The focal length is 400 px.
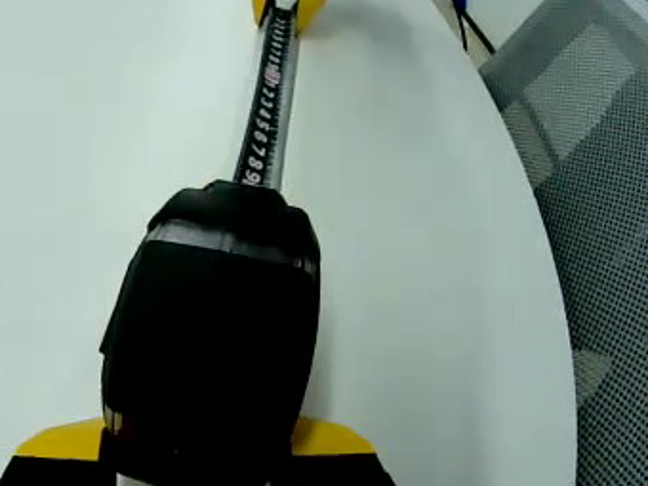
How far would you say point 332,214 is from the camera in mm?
204

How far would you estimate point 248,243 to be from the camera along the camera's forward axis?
0.255 feet

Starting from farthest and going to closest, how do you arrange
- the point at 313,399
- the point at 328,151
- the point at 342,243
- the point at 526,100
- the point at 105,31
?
the point at 526,100
the point at 105,31
the point at 328,151
the point at 342,243
the point at 313,399

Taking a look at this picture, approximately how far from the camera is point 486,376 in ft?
0.574

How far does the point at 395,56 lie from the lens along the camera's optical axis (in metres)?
0.322

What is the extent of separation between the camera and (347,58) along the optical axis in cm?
30.1

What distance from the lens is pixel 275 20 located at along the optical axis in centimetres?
29.4

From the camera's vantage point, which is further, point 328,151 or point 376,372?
point 328,151

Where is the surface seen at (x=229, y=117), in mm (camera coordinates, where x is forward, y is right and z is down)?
(229, -54, -75)

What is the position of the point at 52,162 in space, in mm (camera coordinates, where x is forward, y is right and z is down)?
(180, -145, -45)

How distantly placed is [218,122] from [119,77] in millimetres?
86

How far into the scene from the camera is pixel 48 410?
0.117 meters

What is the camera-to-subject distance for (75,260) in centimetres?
15.4

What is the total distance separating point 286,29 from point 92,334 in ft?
0.867

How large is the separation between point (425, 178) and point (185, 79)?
0.548 feet

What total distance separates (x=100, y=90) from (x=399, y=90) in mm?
214

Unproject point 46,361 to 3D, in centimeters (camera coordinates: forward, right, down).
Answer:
(12.7, -10.6, 4.9)

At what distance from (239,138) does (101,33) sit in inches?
6.93

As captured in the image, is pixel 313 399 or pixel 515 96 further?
pixel 515 96

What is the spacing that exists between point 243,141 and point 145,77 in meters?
0.098

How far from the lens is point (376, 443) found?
0.146 meters

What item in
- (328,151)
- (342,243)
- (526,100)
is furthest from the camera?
(526,100)

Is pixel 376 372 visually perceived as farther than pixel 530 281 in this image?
No
